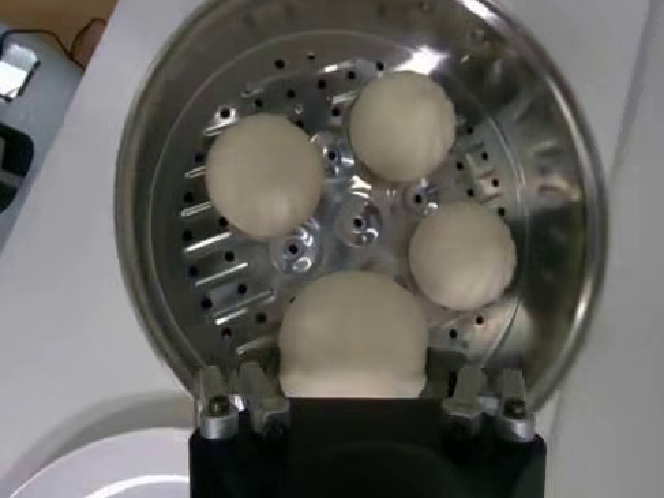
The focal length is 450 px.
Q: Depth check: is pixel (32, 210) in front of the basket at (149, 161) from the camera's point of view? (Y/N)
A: N
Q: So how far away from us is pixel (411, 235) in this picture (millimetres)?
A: 317
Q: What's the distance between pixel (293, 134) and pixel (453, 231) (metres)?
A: 0.120
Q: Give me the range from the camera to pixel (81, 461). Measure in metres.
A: 0.374
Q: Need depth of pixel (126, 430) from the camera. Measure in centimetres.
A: 40.4
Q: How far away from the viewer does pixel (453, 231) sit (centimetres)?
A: 29.2
